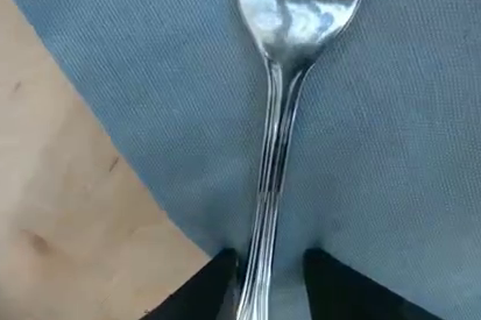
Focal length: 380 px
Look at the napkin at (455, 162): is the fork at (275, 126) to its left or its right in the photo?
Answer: left
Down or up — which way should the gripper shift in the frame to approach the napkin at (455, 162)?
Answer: up
